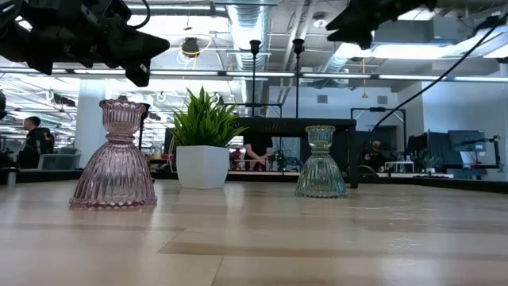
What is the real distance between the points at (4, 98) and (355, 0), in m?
0.65
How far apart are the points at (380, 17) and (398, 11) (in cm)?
3.7
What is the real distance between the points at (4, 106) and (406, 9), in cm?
75.3
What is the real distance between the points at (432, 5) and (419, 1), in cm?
2.6
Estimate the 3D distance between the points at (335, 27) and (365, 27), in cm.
8.5
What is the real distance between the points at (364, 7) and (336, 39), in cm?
9.1
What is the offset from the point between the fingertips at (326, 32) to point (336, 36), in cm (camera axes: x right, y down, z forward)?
2.6, 0.5, 1.0
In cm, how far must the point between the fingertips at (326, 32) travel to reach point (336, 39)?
2.9
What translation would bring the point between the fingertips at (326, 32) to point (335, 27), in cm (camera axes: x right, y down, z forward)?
1.0, 0.1, -2.9
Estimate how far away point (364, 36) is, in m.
0.62
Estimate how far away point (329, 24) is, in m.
0.55
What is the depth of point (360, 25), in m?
0.58
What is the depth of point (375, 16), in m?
0.53
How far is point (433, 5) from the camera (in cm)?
51.5
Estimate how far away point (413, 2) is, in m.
0.52
